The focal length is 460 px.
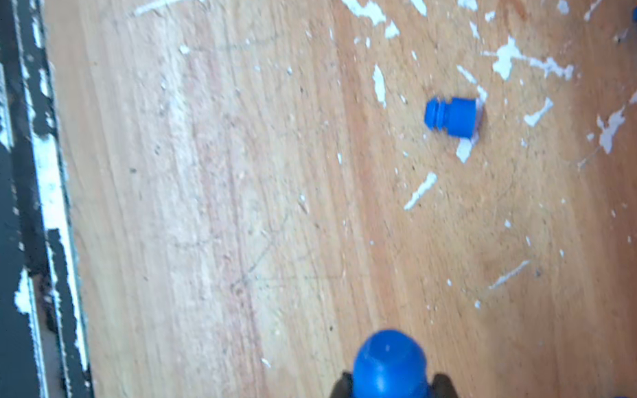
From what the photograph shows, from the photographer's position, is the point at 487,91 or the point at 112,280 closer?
the point at 487,91

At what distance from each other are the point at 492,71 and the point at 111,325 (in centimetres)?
19.2

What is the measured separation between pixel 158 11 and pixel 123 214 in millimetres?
83

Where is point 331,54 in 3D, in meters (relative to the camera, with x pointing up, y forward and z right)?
(0.060, 0.200, 0.006)

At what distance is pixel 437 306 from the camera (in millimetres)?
201

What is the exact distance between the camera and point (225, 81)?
0.677 feet

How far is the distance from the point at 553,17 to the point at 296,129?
0.125 metres

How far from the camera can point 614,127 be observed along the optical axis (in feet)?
0.614

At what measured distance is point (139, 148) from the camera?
212mm

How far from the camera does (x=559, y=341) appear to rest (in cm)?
19.6

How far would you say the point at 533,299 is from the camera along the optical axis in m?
0.196

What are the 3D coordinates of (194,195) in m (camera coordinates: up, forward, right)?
(0.003, 0.211, -0.051)

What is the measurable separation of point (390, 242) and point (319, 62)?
80 mm

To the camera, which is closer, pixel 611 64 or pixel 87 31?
pixel 611 64

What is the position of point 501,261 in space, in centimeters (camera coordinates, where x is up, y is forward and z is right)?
(-2.5, 19.7, 8.0)

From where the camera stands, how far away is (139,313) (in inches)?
8.51

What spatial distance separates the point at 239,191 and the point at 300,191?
2.6cm

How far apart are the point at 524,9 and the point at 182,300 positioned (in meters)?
0.191

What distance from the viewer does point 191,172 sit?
0.210 m

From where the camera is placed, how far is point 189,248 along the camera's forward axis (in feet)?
0.696
